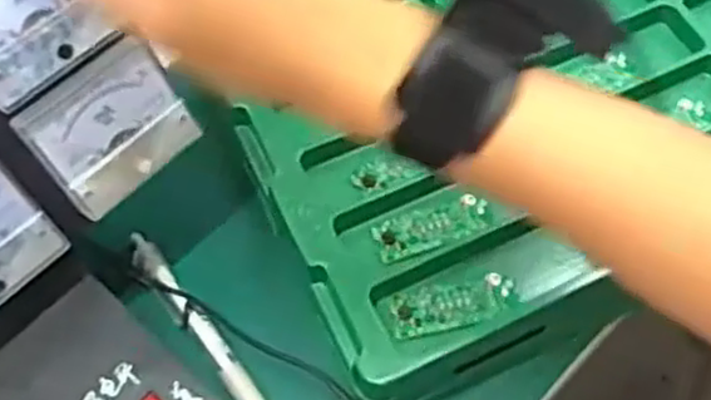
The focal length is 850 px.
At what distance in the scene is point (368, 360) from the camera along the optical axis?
0.371 meters

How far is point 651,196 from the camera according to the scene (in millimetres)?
276

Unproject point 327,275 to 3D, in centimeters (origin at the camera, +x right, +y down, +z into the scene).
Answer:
(-1.2, 3.5, 39.4)

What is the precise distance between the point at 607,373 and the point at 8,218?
33.87 inches

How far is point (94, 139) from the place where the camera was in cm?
37.5

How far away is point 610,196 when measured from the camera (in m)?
0.279

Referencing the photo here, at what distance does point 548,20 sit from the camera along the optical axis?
10.93 inches

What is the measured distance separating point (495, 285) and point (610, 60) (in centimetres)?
15.2

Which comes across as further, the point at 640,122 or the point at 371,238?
the point at 371,238

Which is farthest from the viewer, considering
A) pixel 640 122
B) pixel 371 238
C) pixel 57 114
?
pixel 371 238

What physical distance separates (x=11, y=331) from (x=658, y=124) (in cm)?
29.1

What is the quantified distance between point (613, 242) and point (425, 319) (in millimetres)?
127

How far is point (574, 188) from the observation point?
11.04 inches

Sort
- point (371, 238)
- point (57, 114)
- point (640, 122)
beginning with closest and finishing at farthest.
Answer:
point (640, 122) < point (57, 114) < point (371, 238)

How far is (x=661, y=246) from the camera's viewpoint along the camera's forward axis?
0.276m

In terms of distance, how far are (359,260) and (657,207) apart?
0.161m

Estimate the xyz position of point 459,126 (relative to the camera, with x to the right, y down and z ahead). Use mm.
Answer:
(34, -24, 276)

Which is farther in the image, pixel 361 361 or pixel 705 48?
pixel 705 48

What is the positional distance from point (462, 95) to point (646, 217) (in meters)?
0.075

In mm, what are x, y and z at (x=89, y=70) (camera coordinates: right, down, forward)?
(-108, -53, 360)

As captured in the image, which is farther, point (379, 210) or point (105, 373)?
point (379, 210)

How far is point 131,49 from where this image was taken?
0.368 meters

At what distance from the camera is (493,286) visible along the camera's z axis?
392 millimetres
